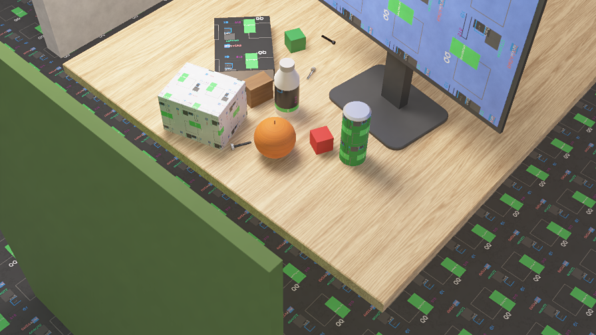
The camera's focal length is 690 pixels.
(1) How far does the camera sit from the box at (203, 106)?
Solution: 1.34 metres.
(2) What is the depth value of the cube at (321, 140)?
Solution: 1.36 metres.
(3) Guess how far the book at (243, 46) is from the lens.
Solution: 1.55 metres.
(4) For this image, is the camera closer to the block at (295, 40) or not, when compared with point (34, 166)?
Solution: No.
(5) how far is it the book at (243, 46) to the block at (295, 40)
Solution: 0.12 metres.
